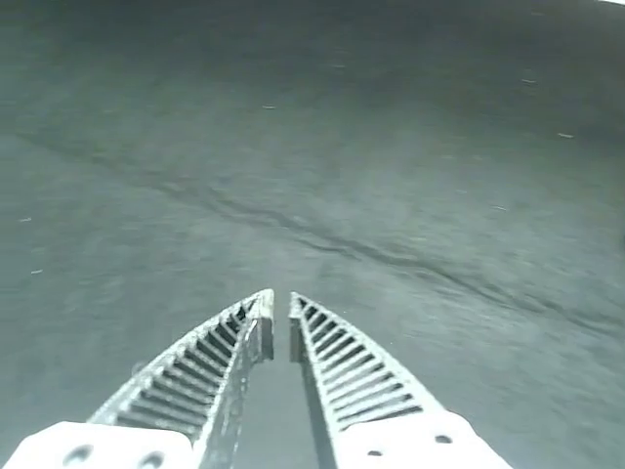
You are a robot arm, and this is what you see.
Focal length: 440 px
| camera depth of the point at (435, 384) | 17.1 cm |
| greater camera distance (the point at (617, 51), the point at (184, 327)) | The point at (617, 51) |
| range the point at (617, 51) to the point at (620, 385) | 22.7 cm |
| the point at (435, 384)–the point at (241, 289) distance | 8.6 cm |
